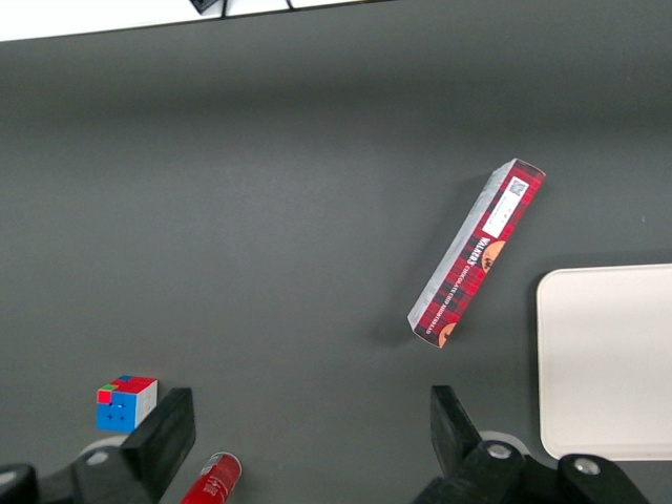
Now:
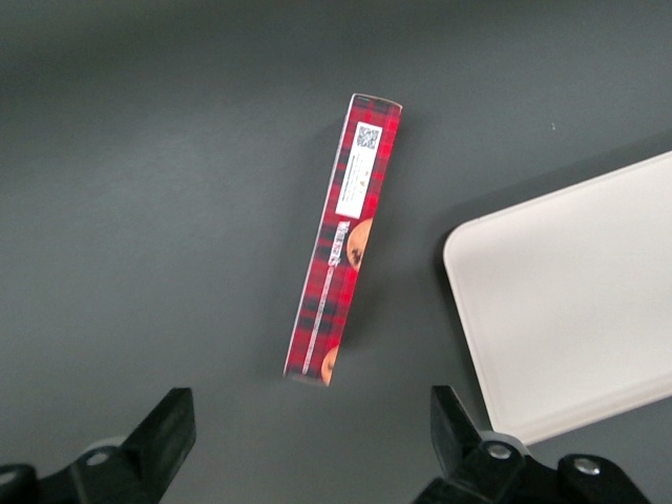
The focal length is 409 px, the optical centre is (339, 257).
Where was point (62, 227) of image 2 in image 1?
[279, 194]
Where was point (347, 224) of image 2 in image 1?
[487, 239]
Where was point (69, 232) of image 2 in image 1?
[282, 198]
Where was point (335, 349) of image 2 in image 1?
[453, 323]
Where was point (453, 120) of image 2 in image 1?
[568, 194]
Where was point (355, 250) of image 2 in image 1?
[488, 258]
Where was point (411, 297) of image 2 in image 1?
[503, 313]
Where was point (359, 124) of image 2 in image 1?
[514, 178]
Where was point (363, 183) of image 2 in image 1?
[506, 216]
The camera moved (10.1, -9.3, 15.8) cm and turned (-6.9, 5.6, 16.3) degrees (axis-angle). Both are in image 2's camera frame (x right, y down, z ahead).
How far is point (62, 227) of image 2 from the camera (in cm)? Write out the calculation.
Same point in image 1: (279, 194)
Lens distortion: small
Corrected for the turn = (279, 194) rotated by (6.9, -5.6, -16.3) degrees = (213, 167)
Parallax in x = 213 - 62 = 151 px
Pixels from centre = 213 - 339 = -126 px
Depth = (focal length * move right - pixels from centre * move ahead) / parallax = (409 * 10.1 - (-126) * 15.8) / 151 = (4130.9 - (-1990.8)) / 151 = 6121.7 / 151 = 40.5 cm
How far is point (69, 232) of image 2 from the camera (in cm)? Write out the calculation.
Same point in image 1: (282, 198)
Lens distortion: small
Corrected for the turn = (282, 198) rotated by (6.9, -5.6, -16.3) degrees = (217, 171)
Parallax in x = 217 - 69 = 148 px
Pixels from centre = 217 - 339 = -122 px
Depth = (focal length * move right - pixels from centre * move ahead) / parallax = (409 * 10.1 - (-122) * 15.8) / 148 = (4130.9 - (-1927.6)) / 148 = 6058.5 / 148 = 40.9 cm
